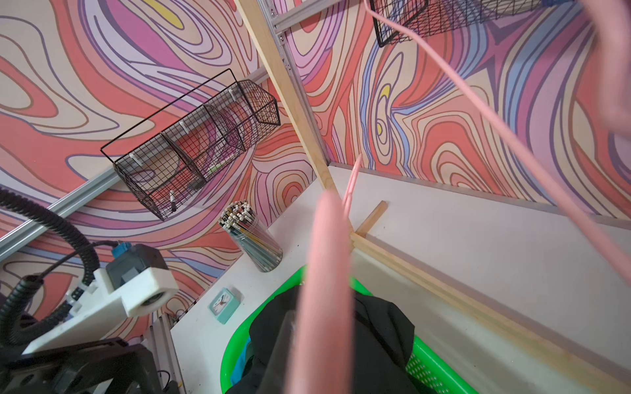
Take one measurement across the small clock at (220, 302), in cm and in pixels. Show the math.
True size ~ 6.5 cm
Opposite edges: (214, 297), (233, 313)
Size in pixels = sqrt((233 - 214)**2 + (313 - 297)**2) = 25 px
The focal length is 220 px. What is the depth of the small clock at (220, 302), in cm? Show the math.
Depth = focal length * true size / size in pixels = 220 * 6.5 / 25 = 57.2 cm
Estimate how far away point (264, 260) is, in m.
0.589
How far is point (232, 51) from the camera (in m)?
0.606
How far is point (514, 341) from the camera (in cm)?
30.9
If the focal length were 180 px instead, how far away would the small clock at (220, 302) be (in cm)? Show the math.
Depth = focal length * true size / size in pixels = 180 * 6.5 / 25 = 46.8 cm
